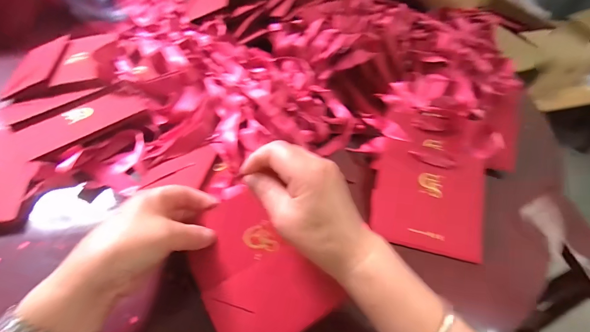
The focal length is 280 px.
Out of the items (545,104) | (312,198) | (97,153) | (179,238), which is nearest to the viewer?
(312,198)

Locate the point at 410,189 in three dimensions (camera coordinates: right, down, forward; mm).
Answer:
(153, 31, 370)

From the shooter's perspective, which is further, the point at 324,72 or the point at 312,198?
the point at 324,72

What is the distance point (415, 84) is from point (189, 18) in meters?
0.44

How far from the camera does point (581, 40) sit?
1140mm

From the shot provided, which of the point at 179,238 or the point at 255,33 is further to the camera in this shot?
the point at 255,33

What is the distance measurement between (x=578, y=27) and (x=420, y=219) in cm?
154.7

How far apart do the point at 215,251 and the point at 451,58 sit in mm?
498

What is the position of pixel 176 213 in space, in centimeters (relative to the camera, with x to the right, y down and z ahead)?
(-11.8, 4.7, 27.6)

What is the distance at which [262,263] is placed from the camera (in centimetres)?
26.2

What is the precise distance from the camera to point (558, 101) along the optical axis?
124.6 centimetres

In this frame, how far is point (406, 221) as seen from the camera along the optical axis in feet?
1.18

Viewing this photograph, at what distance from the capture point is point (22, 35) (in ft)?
1.71

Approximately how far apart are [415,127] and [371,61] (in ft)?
0.47

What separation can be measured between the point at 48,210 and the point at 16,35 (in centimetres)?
38.5

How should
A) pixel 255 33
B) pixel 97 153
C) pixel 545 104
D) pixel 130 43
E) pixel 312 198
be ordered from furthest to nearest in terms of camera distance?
pixel 545 104 > pixel 255 33 > pixel 130 43 > pixel 97 153 > pixel 312 198

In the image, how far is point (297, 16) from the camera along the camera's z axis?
0.53 m

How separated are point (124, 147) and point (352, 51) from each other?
14.86 inches

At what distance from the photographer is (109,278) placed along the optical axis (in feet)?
0.64

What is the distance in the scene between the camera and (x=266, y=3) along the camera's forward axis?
0.52m

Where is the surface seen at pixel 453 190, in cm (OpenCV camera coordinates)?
(21.3, 3.3, 37.5)

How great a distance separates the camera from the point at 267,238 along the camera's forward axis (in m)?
0.28
